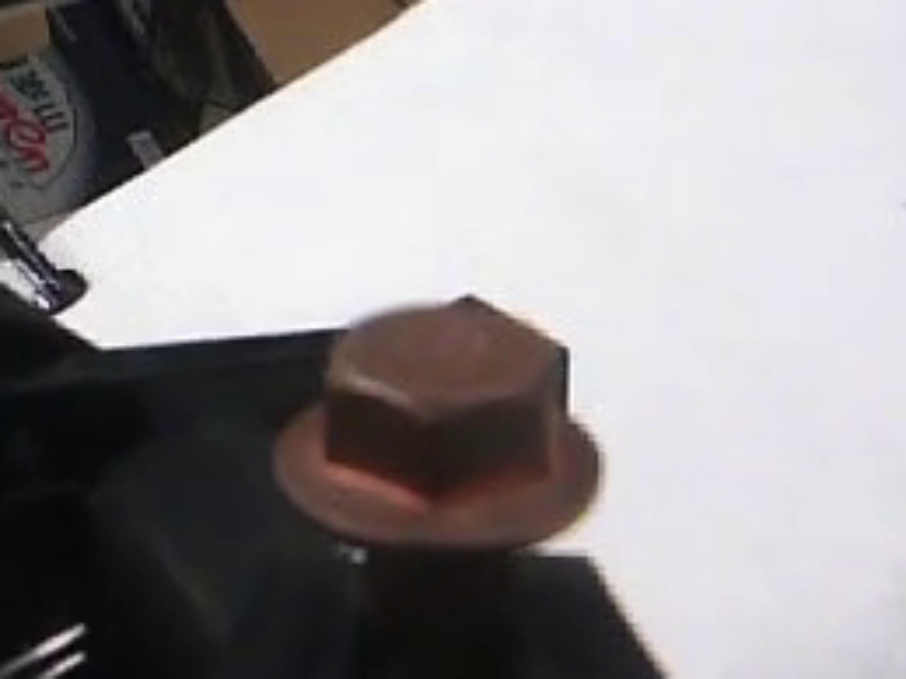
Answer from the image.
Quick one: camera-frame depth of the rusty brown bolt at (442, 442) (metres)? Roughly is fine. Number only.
0.10
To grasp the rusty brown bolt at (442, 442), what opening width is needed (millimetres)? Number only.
17
